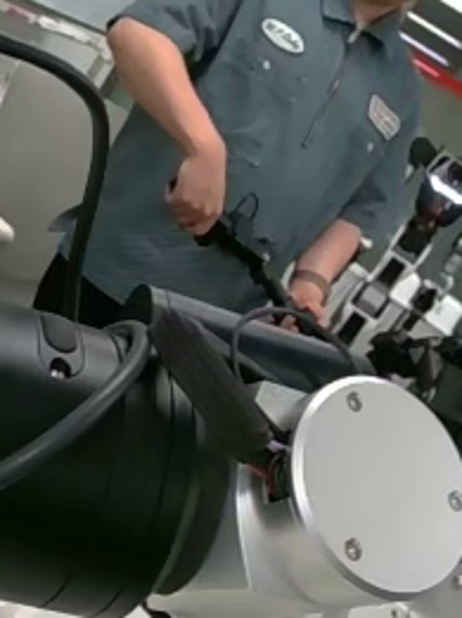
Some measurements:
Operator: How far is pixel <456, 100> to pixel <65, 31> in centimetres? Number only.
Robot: 230.9
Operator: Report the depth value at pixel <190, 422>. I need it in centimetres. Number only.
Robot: 27.3
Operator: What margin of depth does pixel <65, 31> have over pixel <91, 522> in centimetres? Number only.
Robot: 411.2
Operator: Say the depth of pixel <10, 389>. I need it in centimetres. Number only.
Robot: 24.6
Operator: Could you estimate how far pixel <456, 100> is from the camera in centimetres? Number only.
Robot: 537.2
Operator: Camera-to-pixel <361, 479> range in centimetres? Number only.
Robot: 27.4
